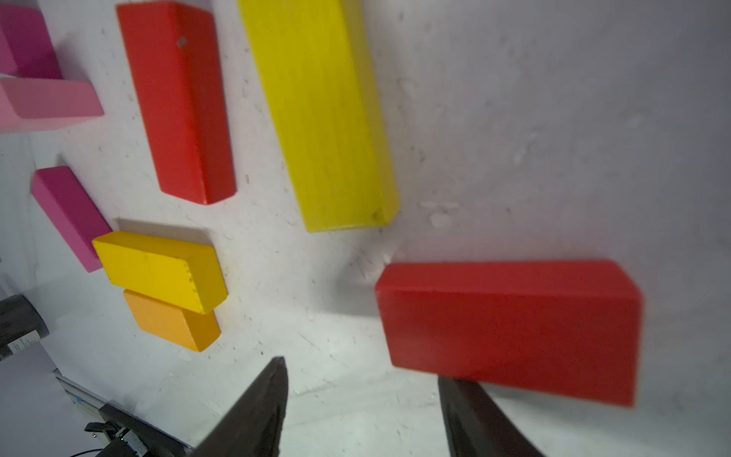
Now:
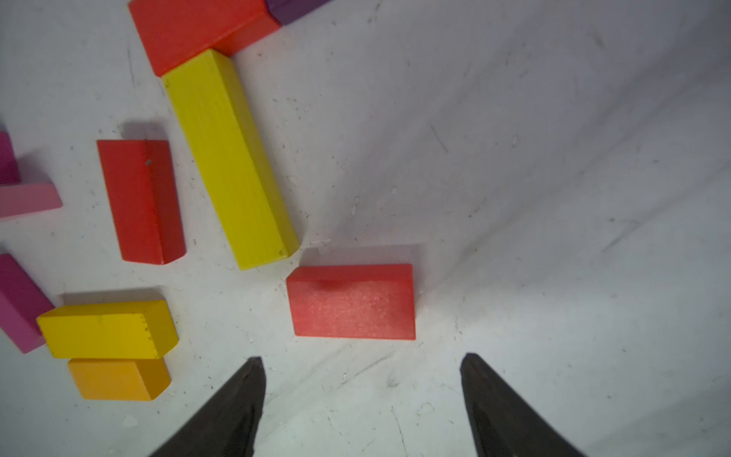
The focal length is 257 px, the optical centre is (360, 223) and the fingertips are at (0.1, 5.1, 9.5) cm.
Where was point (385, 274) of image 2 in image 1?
[569, 282]
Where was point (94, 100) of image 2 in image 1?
out of view
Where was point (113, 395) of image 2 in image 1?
[164, 335]
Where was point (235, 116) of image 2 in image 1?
out of view
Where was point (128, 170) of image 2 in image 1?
[158, 56]
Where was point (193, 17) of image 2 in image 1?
out of view
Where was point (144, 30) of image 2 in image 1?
out of view
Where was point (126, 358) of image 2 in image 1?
[173, 304]
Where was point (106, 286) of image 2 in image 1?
[154, 218]
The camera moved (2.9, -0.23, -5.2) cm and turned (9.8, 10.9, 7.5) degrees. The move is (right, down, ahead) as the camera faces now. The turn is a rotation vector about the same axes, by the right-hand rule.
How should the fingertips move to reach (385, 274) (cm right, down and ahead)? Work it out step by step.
In image 1: (569, 282)
Lens distortion: small
Without the rotation = (569, 282) rotated by (-9.8, -10.9, -7.5) degrees = (512, 297)
Shift in x = 512 - 385 = 127 px
Pixels from centre = 512 - 360 = 152 px
Depth = (focal length × move right - pixels from centre × move ahead) / shift = (257 × 2.9 - 152 × (-5.2)) / 127 = (745.3 - (-790.4)) / 127 = 1535.7 / 127 = 12.1 cm
Right of the camera ≈ 1.2 cm
Down from the camera ≈ 2.2 cm
Offset = (right, down, depth) - fingertips = (1.2, 2.2, 12.1) - (0.1, 5.1, 9.5) = (1.1, -2.9, 2.6) cm
If I closed now, would that point be between the fingertips? no
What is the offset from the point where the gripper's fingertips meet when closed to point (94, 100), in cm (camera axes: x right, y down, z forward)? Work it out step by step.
In image 1: out of view, so can't triangulate
Depth by eye ≈ 13.9 cm
Right of the camera ≈ -14.5 cm
Down from the camera ≈ -6.2 cm
Offset = (right, down, depth) - fingertips = (-14.5, -6.2, 13.9) - (0.1, 5.1, 9.5) = (-14.6, -11.3, 4.4) cm
If I closed now, would that point be between the fingertips? no
